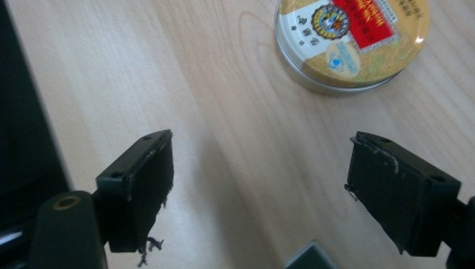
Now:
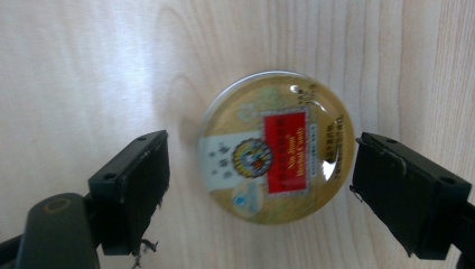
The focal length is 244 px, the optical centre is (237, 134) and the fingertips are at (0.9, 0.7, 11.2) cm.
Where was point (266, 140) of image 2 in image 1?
[335, 3]
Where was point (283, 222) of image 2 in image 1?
[390, 73]
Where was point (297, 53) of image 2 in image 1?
out of view
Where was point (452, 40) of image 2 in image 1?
out of view
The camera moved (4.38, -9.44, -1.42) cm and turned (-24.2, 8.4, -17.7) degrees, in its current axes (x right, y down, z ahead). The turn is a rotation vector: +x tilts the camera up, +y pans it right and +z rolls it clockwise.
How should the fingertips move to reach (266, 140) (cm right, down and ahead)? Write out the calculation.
Same point in image 1: (335, 3)
Lens distortion: small
With the camera's turn undone = (335, 3) rotated by (24.2, -8.4, 17.7) degrees = (386, -111)
Shift in y = -111 − 140 = -251 px
Pixels from centre = -111 − 134 = -245 px
Depth = (focal length × move down − pixels from centre × move ahead) / shift = (244 × (-9.44) − (-245) × (-1.42)) / (-251) = (-2303.36 − 347.9) / (-251) = -2651.26 / (-251) = 10.6 cm
Right of the camera = (x − centre x) × depth / focal length = (266 − 237) × 10.6 / 244 = 1.3 cm
Down from the camera = (y − centre y) × depth / focal length = (140 − 134) × 10.6 / 244 = 0.3 cm
Offset = (right, down, depth) − fingertips = (1.3, 0.3, 10.6) − (0.9, 0.7, 11.2) = (0.4, -0.4, -0.6) cm
Is that point where the fingertips would close? yes
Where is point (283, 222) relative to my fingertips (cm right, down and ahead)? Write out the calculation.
Same point in image 1: (390, 73)
Lens distortion: small
With the camera's turn undone = (390, 73) rotated by (24.2, -8.4, 17.7) degrees = (393, 10)
Shift in y = 10 − 222 = -212 px
Pixels from centre = 10 − 134 = -124 px
Depth = (focal length × move down − pixels from centre × move ahead) / shift = (244 × (-9.44) − (-124) × (-1.42)) / (-212) = (-2303.36 − 176.08) / (-212) = -2479.44 / (-212) = 11.7 cm
Right of the camera = (x − centre x) × depth / focal length = (283 − 237) × 11.7 / 244 = 2.2 cm
Down from the camera = (y − centre y) × depth / focal length = (222 − 134) × 11.7 / 244 = 4.2 cm
Offset = (right, down, depth) − fingertips = (2.2, 4.2, 11.7) − (0.9, 0.7, 11.2) = (1.3, 3.5, 0.5) cm
Is that point where the fingertips would close? no
